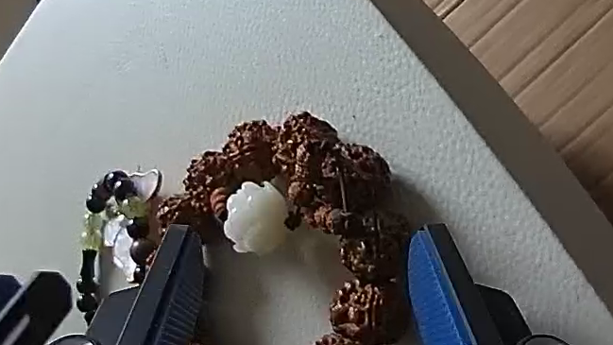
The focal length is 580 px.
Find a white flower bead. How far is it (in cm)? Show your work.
Position in the image: (255, 209)
Edges: (256, 183), (256, 252)
Span in pixels = 252 - 183 = 69 px
Physical span ~ 1.8 cm
Distance = focal length * physical span / span in pixels = 580 * 1.8 / 69 = 15.1 cm
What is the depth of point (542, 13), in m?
0.56
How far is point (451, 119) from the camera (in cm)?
14.2
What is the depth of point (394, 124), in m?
0.15
